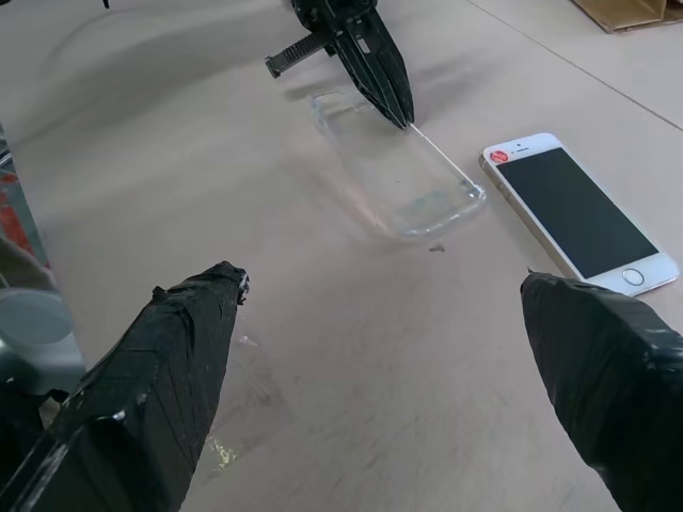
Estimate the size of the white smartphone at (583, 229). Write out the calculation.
Actual size: about 11.4 cm
Edge pixels: (502, 144), (642, 291)
Apparent size = sqrt((642 - 502)^2 + (291 - 144)^2) = 203 px
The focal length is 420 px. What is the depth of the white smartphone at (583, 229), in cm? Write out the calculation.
Depth = focal length * actual size / apparent size = 420 * 11.4 / 203 = 23.6 cm
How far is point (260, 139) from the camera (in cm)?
27.8
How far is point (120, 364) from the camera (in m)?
0.060
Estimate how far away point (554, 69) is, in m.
0.313
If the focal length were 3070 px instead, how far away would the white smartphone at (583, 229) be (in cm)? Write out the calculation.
Depth = focal length * actual size / apparent size = 3070 * 11.4 / 203 = 172.4 cm
